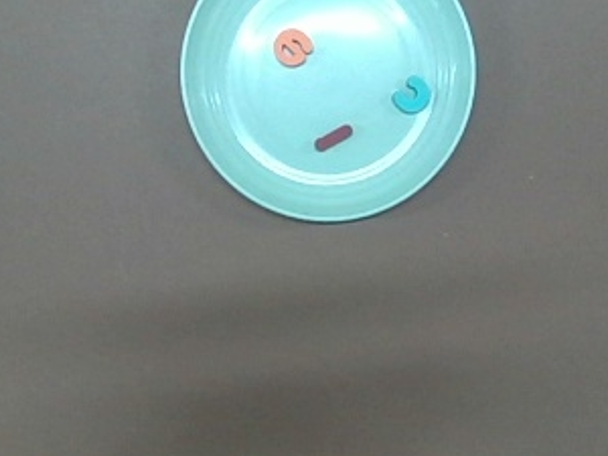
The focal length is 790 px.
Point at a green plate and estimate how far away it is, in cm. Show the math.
Location: (382, 21)
Opposite edges: (181, 72), (475, 72)
Size in pixels = 475 − 181 = 294 px
Actual size ≈ 19.8 cm
Depth = focal length × actual size ÷ size in pixels = 790 × 19.8 ÷ 294 = 53.2 cm
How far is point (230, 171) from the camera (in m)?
0.541
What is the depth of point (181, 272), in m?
0.569
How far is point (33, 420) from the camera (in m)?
0.583
